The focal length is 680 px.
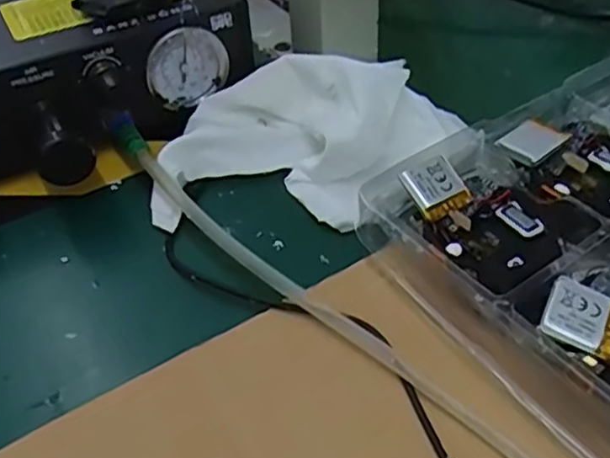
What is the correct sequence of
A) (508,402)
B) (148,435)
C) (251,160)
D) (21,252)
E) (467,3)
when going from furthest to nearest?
1. (467,3)
2. (251,160)
3. (21,252)
4. (148,435)
5. (508,402)

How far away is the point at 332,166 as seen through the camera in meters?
0.325

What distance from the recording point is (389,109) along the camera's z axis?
33.5 cm

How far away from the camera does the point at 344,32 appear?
0.388m

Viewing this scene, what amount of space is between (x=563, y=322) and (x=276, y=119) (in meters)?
0.202

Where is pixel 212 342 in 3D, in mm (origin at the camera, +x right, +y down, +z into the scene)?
(-36, 44, 265)

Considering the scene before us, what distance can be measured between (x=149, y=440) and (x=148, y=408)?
0.015m

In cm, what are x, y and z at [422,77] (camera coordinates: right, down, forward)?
(10.8, -13.9, 62.5)

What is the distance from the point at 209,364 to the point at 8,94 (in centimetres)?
16.5

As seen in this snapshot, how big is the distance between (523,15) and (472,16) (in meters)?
0.054

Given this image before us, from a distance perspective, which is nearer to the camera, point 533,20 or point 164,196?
point 164,196

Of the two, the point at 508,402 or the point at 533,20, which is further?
the point at 533,20

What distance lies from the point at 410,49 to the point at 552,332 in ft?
1.409

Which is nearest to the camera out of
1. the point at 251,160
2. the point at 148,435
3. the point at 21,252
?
the point at 148,435

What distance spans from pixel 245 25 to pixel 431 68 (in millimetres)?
294

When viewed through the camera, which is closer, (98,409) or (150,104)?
(98,409)

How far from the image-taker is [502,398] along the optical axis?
0.240 m

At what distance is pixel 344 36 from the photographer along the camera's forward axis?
0.389 m

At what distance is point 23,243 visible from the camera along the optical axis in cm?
31.4

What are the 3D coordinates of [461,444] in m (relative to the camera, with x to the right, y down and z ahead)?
(0.057, 0.079, 0.246)

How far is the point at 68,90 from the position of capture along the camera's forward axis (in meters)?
0.330

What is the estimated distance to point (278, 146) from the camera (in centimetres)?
35.9

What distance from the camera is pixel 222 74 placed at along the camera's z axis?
0.373m
